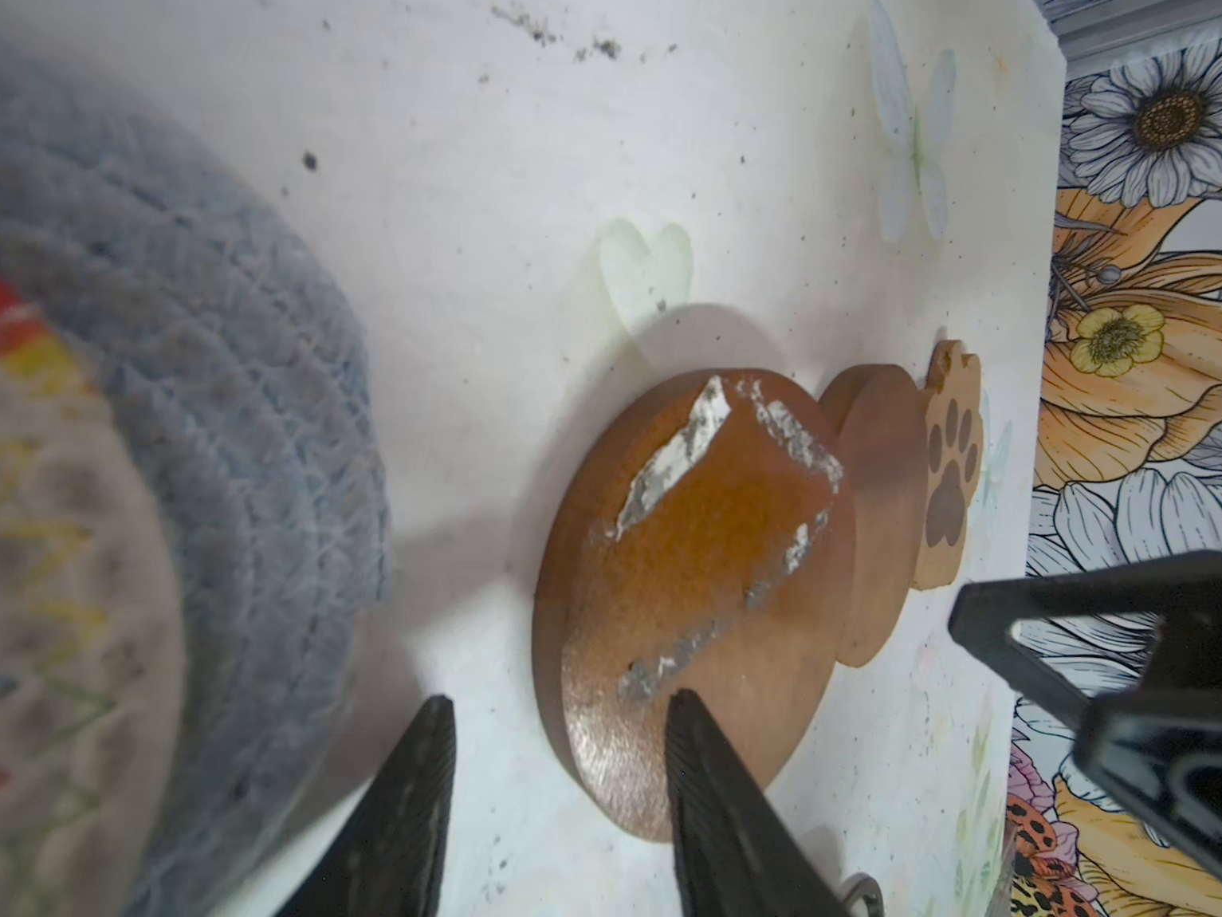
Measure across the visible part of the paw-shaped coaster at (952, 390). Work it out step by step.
True size: about 12.4 cm
Edges: (943, 585), (956, 340)
Size in pixels = sqrt((956 - 943)^2 + (585 - 340)^2) = 245 px
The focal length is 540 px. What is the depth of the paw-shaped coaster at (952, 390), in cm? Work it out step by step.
Depth = focal length * true size / size in pixels = 540 * 12.4 / 245 = 27.3 cm
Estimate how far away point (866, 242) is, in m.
0.209
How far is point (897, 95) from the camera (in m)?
0.218
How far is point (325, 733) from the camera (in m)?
0.081
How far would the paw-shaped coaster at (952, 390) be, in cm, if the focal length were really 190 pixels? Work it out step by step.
Depth = focal length * true size / size in pixels = 190 * 12.4 / 245 = 9.6 cm
